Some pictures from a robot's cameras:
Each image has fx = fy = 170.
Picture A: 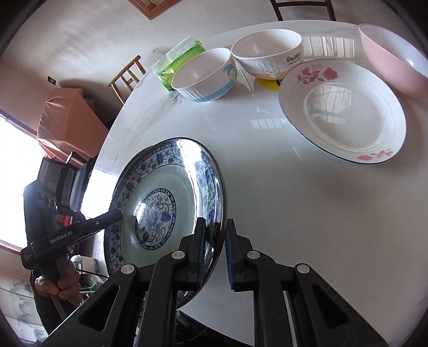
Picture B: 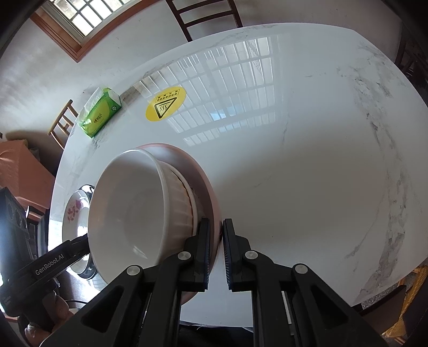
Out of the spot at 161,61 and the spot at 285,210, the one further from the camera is the spot at 161,61.
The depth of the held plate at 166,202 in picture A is 17.4 centimetres.
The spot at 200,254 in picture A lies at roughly 8.4 centimetres from the camera.
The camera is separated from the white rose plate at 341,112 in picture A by 14.0 centimetres.
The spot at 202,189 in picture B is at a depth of 12.1 centimetres.
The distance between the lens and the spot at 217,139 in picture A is 22.5 centimetres.
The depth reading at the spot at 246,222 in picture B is 17.4 centimetres.
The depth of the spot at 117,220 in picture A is 20.3 centimetres.
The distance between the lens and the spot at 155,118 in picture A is 34.2 centimetres.
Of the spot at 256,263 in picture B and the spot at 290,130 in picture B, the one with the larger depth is the spot at 290,130 in picture B.
